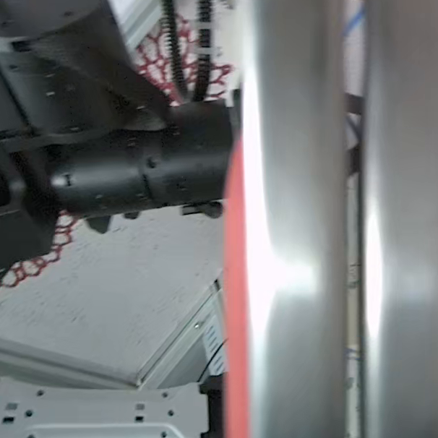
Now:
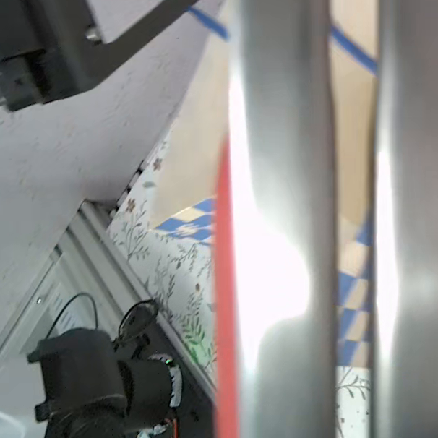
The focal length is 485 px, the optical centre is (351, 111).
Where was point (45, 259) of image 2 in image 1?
[206, 289]
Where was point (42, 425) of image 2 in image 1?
out of view
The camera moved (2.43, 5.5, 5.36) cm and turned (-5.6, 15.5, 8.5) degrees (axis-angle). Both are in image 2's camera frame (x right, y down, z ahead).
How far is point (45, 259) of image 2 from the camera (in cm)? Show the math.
In image 1: (206, 289)
Lens distortion: small, but non-square pixels can throw off triangulation
Estimated depth ~ 72.2 cm
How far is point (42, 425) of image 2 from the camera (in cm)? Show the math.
In image 1: out of view, so can't triangulate
Estimated depth ~ 38.8 cm
